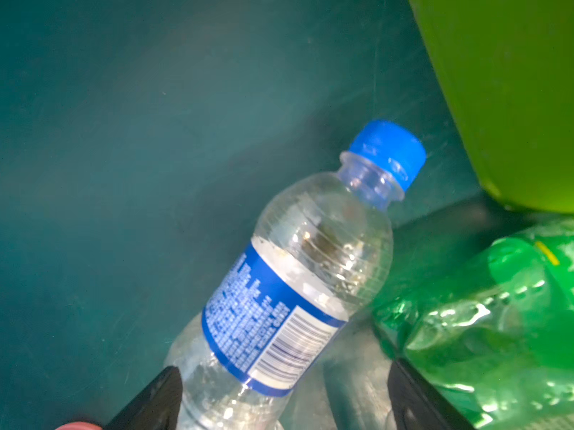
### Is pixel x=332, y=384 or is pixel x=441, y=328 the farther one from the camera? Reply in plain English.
Pixel x=332, y=384, I'd say.

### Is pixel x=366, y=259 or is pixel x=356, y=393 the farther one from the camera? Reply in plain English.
Pixel x=356, y=393, I'd say.

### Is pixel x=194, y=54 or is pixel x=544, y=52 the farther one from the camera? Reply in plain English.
Pixel x=194, y=54, I'd say.

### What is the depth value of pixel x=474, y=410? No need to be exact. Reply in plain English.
9cm from the camera.

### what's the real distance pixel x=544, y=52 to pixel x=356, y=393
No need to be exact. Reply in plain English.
Approximately 17cm.

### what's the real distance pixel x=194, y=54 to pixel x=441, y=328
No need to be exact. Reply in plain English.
Around 20cm, point to point.

